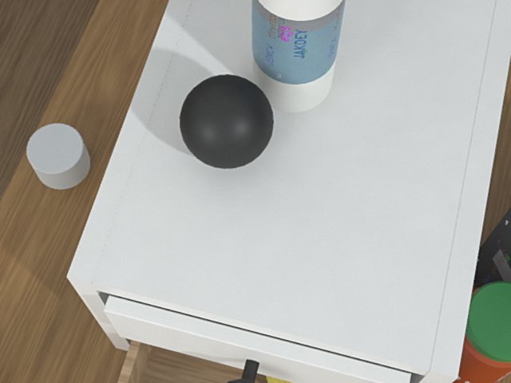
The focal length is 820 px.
- Next, the distance between the cylinder near x=58, y=155 and the ball near x=226, y=121. In metres, please. Roughly is fine. Number only.
= 0.31
- I need the actual distance from the spot at pixel x=75, y=141 to the spot at pixel x=174, y=102, not the on-screen one. In metres, please. Roughly is fine. Number only.
= 0.22
- Between the spot at pixel x=302, y=377 and the spot at pixel x=483, y=159, how far is it in metres? Roughly is fine. Number only.
= 0.20
- Need depth of the ball near x=226, y=121 from the camera. In metres, please. Roughly is fine. Number only.
= 0.53
- i need the depth for the cylinder near x=58, y=155
In metres, please. Roughly is fine. Number only.
= 0.79
